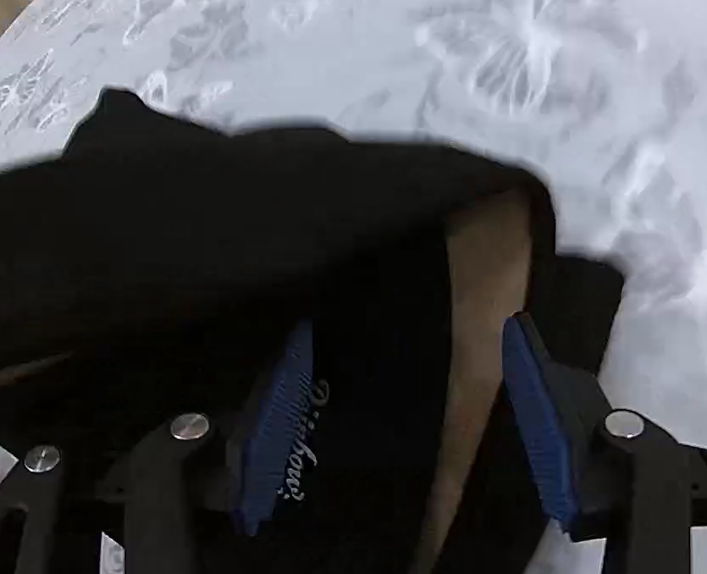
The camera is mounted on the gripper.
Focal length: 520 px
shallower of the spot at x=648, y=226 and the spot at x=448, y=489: The spot at x=448, y=489.
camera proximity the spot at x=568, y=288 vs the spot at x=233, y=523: The spot at x=233, y=523.
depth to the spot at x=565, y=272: 18.9cm.
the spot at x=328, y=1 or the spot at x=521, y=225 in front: The spot at x=521, y=225.
